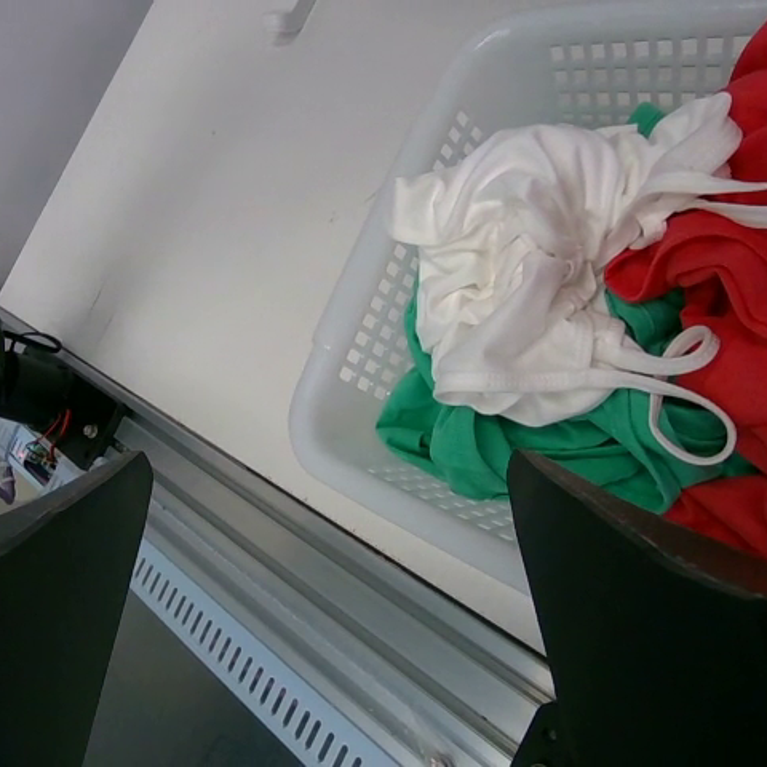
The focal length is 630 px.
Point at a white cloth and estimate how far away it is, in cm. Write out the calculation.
Pixel: (516, 227)
Opposite edges: (567, 417), (634, 128)
Size in the image = sqrt((634 - 567)^2 + (417 - 128)^2) = 297 px
True size: about 12.5 cm
Distance = focal length * true size / size in the image = 630 * 12.5 / 297 = 26.5 cm
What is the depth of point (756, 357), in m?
0.218
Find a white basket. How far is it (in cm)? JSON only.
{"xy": [563, 64], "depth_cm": 32.0}
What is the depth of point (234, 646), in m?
0.421
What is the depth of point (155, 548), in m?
0.488
